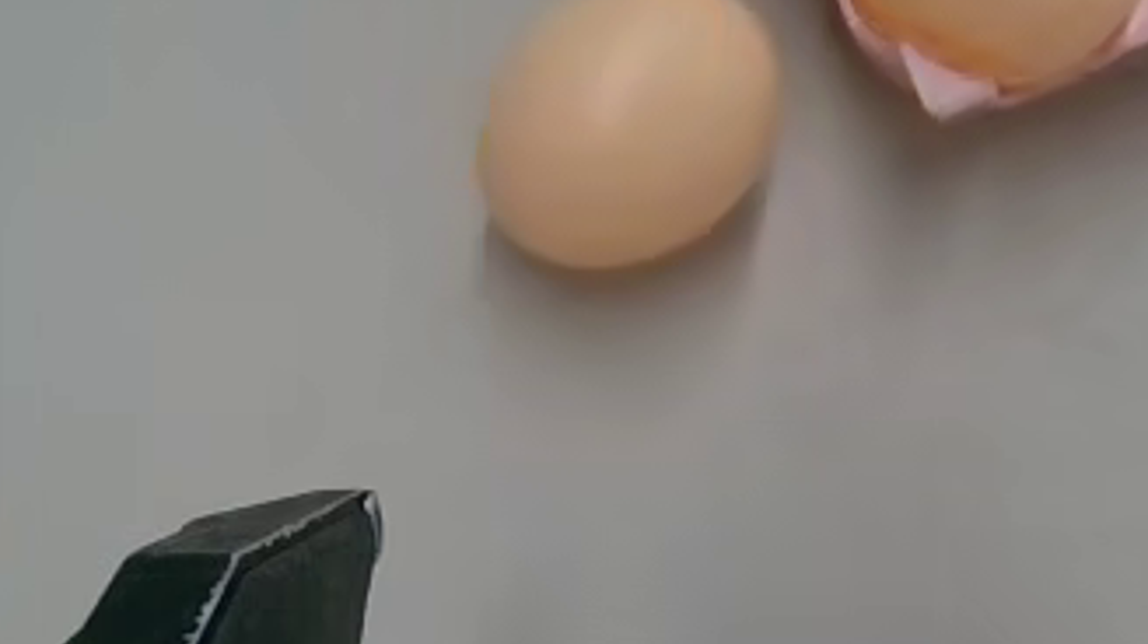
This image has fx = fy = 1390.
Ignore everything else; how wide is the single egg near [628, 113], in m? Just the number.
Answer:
0.050
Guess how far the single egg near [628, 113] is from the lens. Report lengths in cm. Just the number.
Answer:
19.1
